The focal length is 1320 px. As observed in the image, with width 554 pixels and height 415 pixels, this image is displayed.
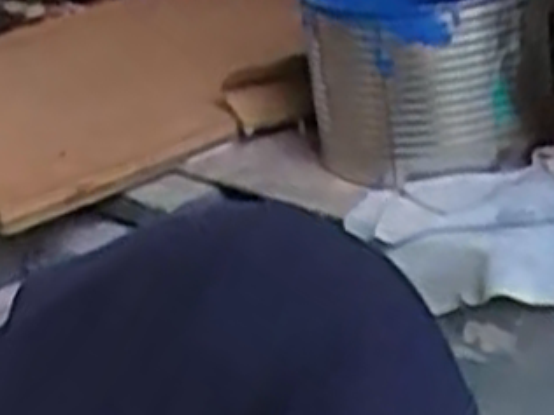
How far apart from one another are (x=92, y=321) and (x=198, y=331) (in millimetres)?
34

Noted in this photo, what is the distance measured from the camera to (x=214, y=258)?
44.0 cm

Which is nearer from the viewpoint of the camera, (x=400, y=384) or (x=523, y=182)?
(x=400, y=384)

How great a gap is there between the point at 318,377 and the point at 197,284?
1.99 inches

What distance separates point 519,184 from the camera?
2.501ft

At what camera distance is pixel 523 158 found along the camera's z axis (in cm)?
79.7

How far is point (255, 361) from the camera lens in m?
0.417

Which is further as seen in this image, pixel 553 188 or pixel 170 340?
pixel 553 188

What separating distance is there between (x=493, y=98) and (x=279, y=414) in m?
0.419

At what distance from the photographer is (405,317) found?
0.444 metres

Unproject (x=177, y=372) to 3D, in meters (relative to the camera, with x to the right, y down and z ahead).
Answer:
(-0.031, 0.051, 0.414)

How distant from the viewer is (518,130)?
792mm

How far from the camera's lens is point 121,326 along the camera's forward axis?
0.423 meters

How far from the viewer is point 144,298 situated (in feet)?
1.406

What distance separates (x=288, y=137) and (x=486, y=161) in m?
0.148

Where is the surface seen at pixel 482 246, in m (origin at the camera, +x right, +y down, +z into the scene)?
(0.112, 0.021, 0.711)

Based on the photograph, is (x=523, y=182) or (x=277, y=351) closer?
(x=277, y=351)

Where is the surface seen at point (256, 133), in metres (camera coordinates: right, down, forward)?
(-0.013, -0.049, 0.889)

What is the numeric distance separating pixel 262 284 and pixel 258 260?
1.0 centimetres

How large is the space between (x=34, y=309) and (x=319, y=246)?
9.5cm

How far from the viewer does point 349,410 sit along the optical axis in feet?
1.360
